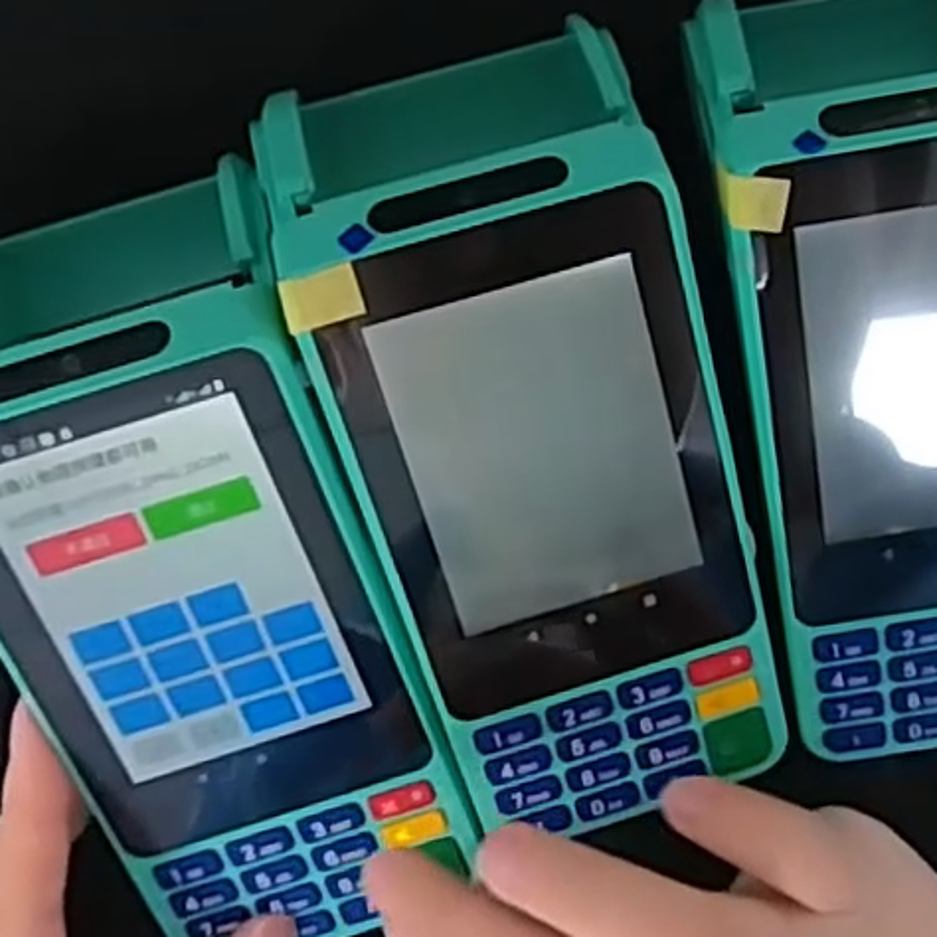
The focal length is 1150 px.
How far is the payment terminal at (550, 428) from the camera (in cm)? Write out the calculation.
Edge pixels: (434, 69), (626, 822)
Actual span ≈ 16.5 cm
Apparent span = √((626 - 434)² + (822 - 69)²) = 777 px
Distance from the camera = focal length · actual span / apparent span = 1150 · 16.5 / 777 = 24.4 cm
